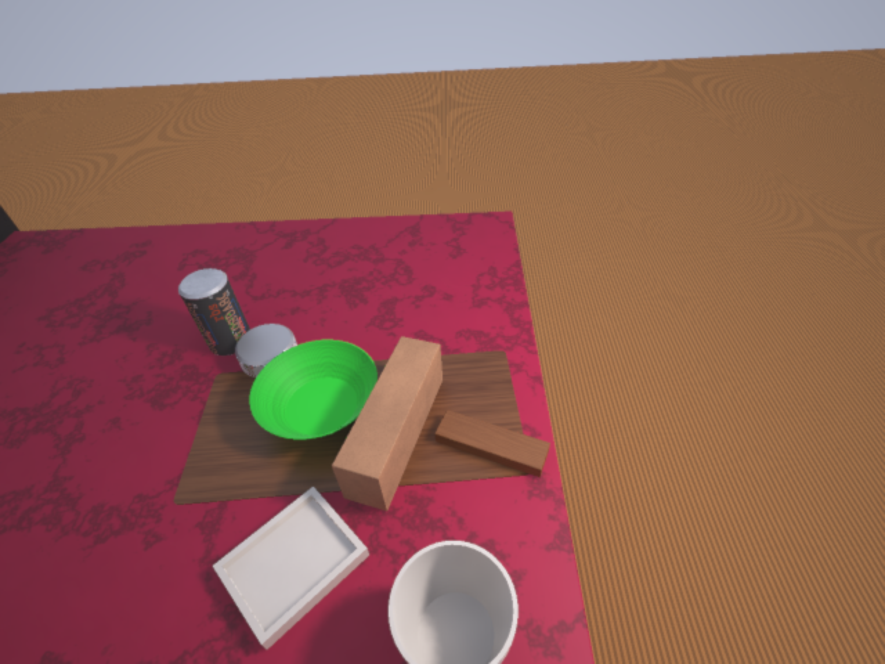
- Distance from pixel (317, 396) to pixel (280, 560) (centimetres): 22
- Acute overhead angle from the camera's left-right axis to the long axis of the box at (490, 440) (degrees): 23
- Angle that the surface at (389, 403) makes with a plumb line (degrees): 90
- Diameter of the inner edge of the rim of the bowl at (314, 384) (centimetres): 16
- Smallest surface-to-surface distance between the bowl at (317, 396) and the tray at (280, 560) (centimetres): 6
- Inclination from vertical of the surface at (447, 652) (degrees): 90
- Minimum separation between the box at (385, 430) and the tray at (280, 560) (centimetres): 2
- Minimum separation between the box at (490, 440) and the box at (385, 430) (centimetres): 2
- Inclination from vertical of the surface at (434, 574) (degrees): 11
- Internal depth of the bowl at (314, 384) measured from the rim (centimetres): 4
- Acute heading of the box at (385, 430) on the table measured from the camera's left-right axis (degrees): 72
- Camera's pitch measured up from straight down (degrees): 46
